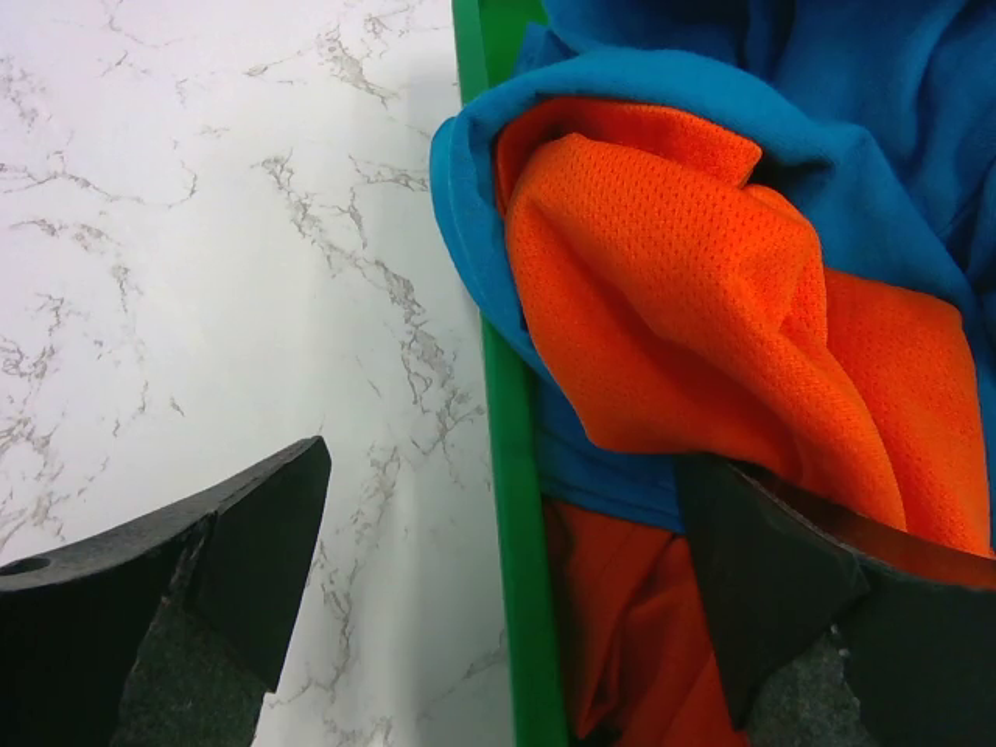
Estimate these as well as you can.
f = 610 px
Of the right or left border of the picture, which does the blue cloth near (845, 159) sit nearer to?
right
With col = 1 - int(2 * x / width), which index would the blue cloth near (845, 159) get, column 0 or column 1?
column 0
